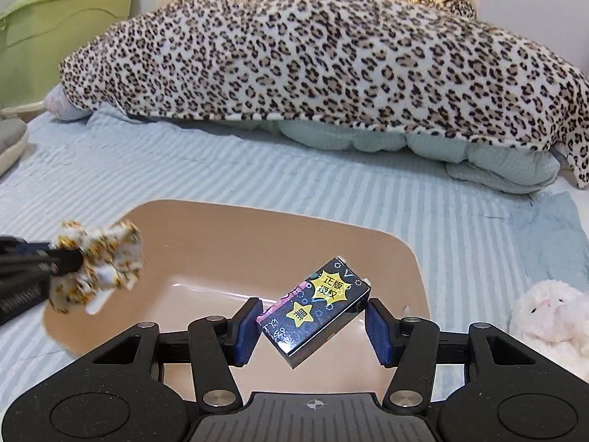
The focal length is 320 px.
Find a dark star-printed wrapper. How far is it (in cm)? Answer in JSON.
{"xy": [320, 307], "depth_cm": 12.5}
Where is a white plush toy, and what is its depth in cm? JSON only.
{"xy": [571, 326], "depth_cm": 22.9}
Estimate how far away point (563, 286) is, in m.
0.299
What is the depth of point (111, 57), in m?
0.638
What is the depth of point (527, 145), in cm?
51.1
